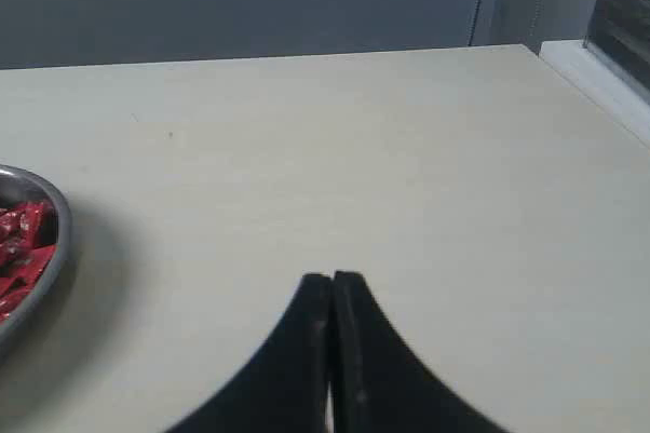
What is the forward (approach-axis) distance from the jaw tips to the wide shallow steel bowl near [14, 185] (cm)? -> Approx. 27.1 cm
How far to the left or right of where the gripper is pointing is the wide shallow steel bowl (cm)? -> 23.4 cm to the left
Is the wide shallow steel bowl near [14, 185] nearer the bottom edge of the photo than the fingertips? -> No
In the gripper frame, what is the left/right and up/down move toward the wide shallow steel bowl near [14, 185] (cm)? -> 23.4 cm to the left, then 7.9 cm down
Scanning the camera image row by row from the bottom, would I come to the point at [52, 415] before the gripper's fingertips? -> Yes
